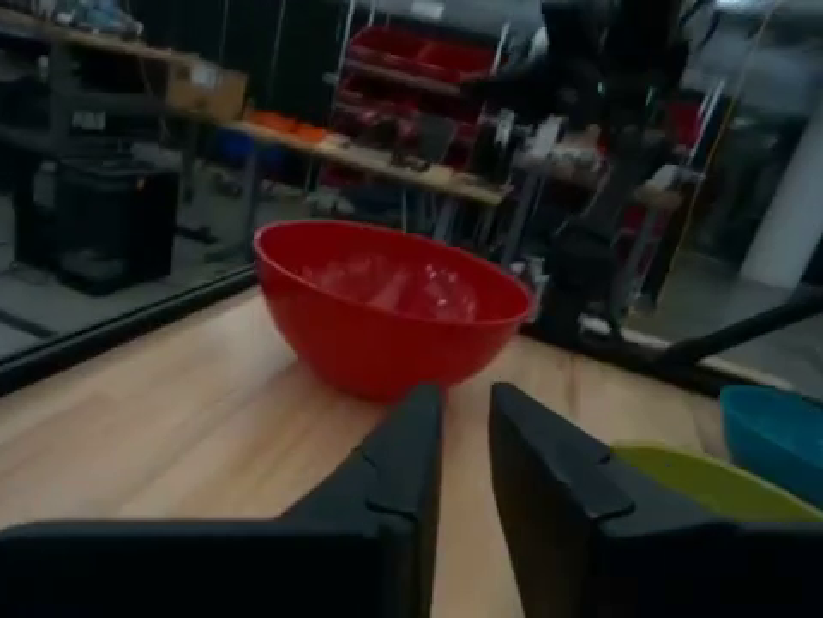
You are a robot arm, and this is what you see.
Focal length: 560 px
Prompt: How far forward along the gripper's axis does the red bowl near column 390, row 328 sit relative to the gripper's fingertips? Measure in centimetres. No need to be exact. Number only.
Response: 28

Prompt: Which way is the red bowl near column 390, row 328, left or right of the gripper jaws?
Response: left

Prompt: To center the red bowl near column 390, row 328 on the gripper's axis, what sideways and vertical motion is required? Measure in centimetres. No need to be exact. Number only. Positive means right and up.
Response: [-3, -9]

